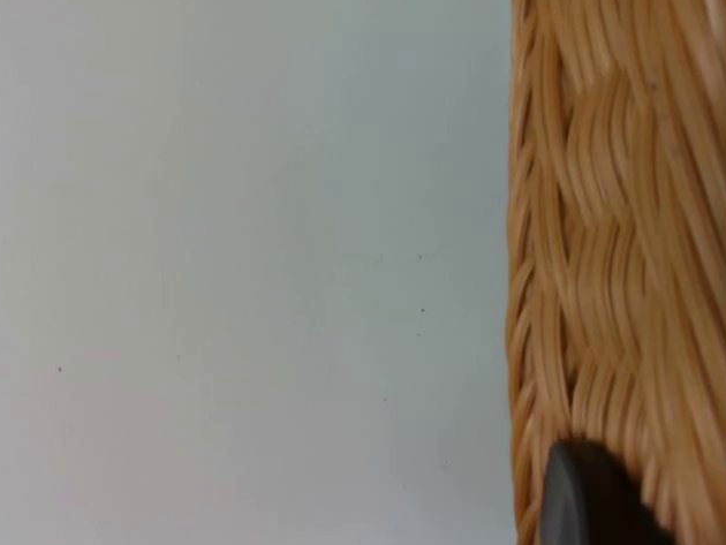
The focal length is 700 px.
Along the camera's viewing axis, the spot at pixel (279, 141) is 26 cm out.
Along the camera's viewing axis, the spot at pixel (66, 530) is 22 cm out.
Along the camera's viewing axis, the spot at pixel (486, 194) is 30 cm out.
Along the camera's viewing axis, the spot at pixel (365, 110) is 28 cm out.
Along the camera's viewing axis, the spot at pixel (302, 217) is 26 cm out.
